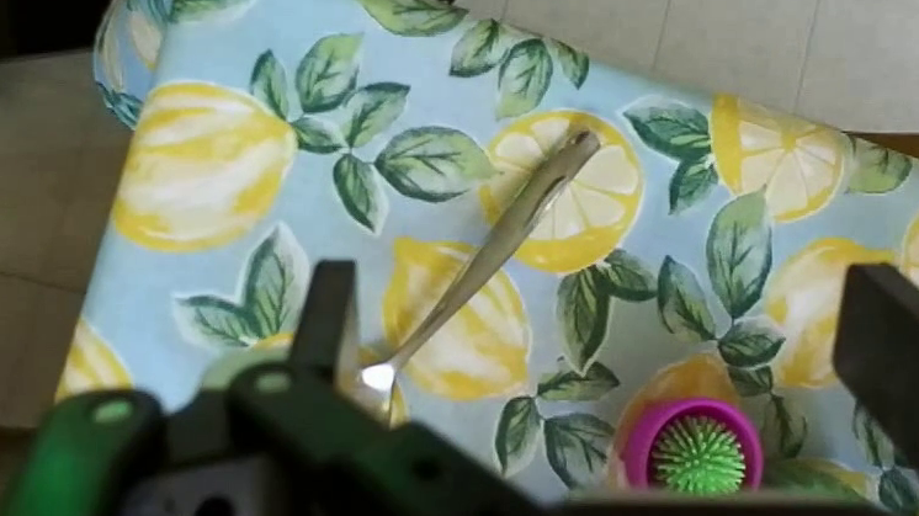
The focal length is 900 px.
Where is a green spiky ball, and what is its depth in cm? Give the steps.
Pixel: (696, 455)
Opposite edges: (651, 451), (745, 459)
Apparent size = sqrt((745 - 651)^2 + (459 - 451)^2) = 94 px
Real size: about 4.0 cm
Depth = focal length * real size / apparent size = 900 * 4.0 / 94 = 38.3 cm
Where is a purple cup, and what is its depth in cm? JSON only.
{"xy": [663, 411], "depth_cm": 39.0}
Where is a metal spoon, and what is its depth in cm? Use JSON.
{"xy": [559, 169], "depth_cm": 41.0}
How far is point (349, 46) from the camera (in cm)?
39.5
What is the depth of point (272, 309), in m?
0.385
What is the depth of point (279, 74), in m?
0.386
